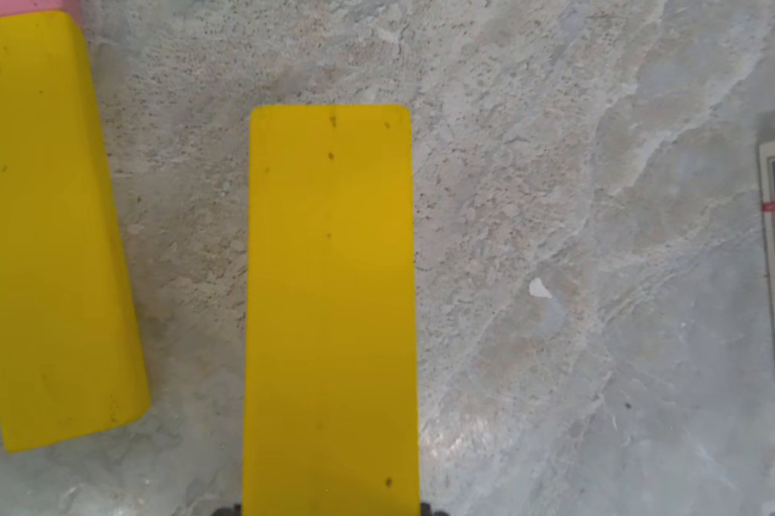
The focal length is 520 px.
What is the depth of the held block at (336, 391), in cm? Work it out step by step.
Physical size ≈ 2.9 cm
Endpoints: (245, 391), (416, 391)
Size in pixels = 416 − 245 = 171 px
Distance from the camera = focal length × physical size / size in pixels = 520 × 2.9 / 171 = 8.8 cm
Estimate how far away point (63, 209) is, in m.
0.119
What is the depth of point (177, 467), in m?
0.137
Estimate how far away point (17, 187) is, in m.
0.117
